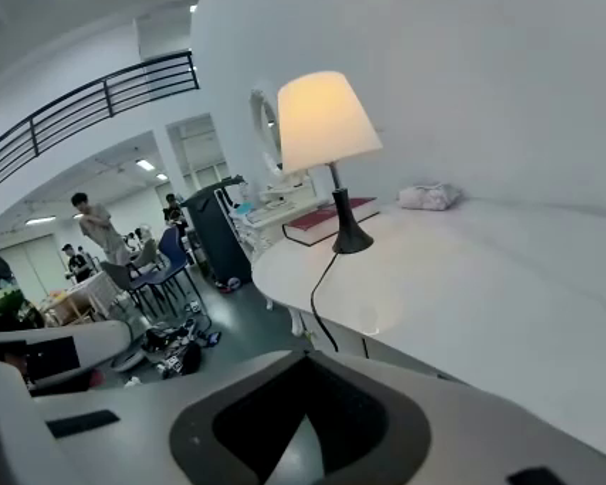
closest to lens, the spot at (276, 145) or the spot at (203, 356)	the spot at (203, 356)
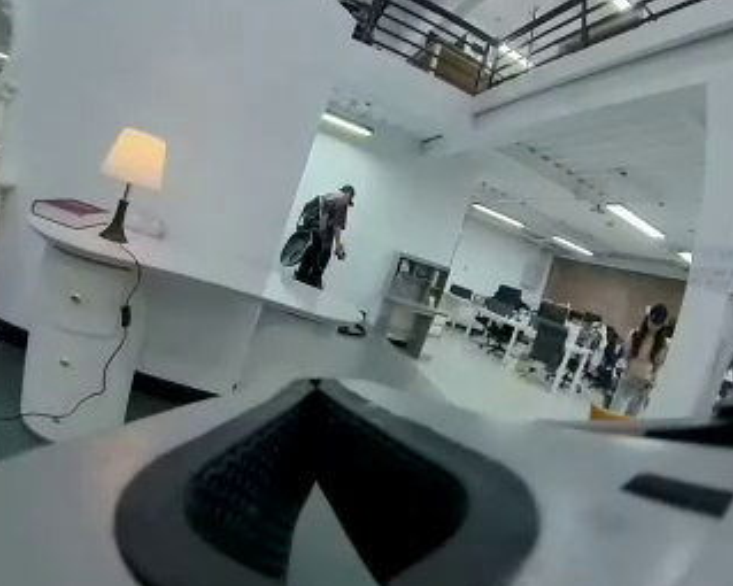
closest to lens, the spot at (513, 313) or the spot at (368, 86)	the spot at (368, 86)
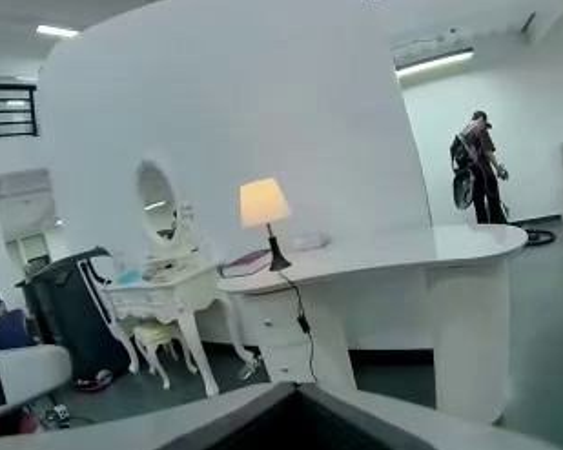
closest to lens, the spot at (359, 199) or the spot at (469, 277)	the spot at (469, 277)
